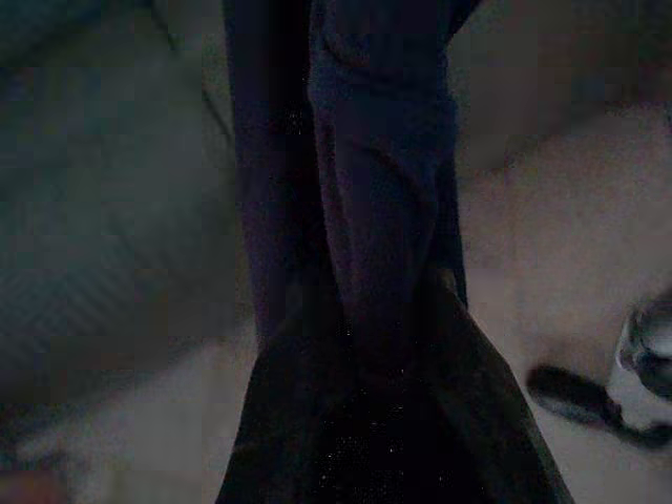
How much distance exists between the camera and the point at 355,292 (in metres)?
0.065

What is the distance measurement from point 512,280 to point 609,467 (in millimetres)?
294

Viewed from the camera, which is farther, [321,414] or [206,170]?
[206,170]

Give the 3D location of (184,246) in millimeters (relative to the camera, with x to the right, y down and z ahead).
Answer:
(-164, -10, 445)

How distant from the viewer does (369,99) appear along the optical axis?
58mm

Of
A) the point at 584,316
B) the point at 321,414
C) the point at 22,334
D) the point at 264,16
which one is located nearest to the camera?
the point at 321,414

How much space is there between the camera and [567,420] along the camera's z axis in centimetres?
61.9

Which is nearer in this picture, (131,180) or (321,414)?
(321,414)

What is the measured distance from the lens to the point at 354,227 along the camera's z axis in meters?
0.061

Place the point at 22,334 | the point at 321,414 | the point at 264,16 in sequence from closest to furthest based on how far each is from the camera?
the point at 321,414 < the point at 264,16 < the point at 22,334

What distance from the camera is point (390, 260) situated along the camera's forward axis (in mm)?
62

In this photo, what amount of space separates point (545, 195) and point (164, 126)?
64.1 centimetres

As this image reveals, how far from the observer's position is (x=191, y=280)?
469 millimetres

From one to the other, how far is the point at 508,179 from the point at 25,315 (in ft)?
2.492

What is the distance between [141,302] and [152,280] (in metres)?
0.031

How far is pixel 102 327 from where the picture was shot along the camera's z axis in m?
0.453

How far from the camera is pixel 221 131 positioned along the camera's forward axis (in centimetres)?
45.3

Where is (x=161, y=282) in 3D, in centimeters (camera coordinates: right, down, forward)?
(-19.2, 2.9, 45.3)

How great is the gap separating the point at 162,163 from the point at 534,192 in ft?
2.079

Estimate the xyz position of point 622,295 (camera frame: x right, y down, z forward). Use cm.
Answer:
(44.9, 6.2, 66.9)

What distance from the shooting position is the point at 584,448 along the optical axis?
601mm

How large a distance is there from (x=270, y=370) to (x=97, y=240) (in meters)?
0.434

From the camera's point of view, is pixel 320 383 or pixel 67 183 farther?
pixel 67 183
